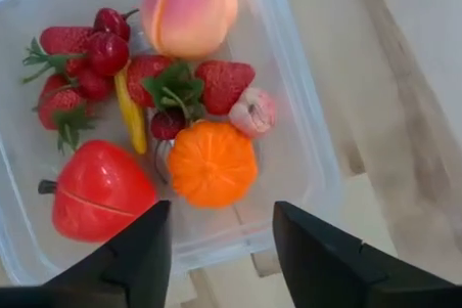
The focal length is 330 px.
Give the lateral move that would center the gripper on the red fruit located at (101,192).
Roughly 63mm left.

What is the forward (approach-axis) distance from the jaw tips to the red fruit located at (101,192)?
63mm more.

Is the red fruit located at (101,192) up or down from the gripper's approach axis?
It's down in the gripper's frame.

